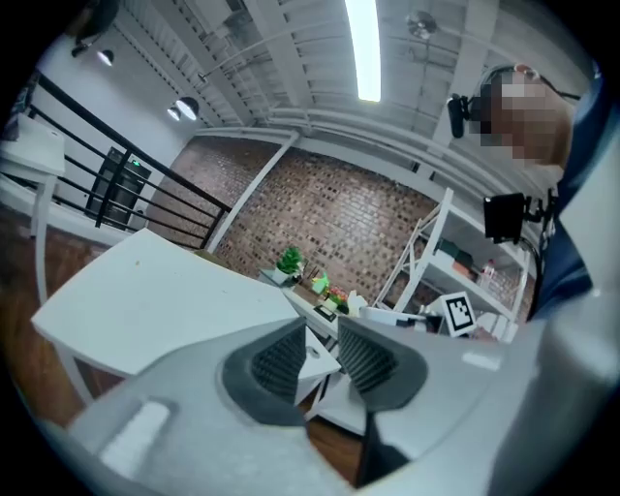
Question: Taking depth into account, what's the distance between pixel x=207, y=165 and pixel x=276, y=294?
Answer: 370 cm

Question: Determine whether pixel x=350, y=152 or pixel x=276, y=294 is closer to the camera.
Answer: pixel x=276, y=294

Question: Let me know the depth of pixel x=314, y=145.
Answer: 202 cm

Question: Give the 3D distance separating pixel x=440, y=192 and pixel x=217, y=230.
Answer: 314 cm

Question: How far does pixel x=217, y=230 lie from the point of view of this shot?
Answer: 203 cm

